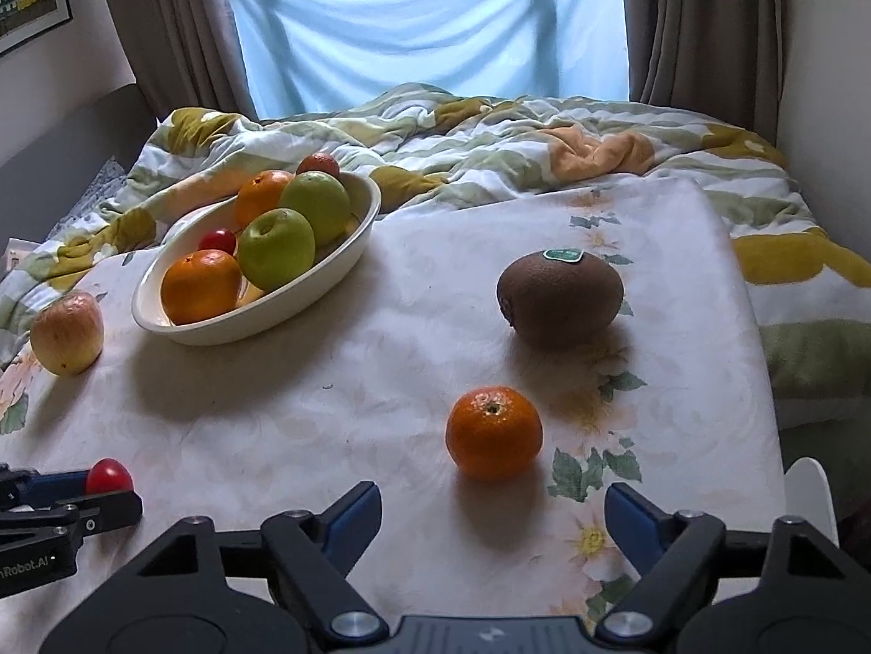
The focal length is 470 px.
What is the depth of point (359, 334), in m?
0.250
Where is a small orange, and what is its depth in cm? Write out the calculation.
Position in the image: (494, 433)
Edges: (445, 433), (542, 433)
Apparent size = 542 - 445 = 97 px
Real size ~ 3.7 cm
Distance from the camera = focal length * real size / apparent size = 470 * 3.7 / 97 = 17.9 cm
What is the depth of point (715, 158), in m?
0.752
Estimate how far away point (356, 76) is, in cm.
129.3
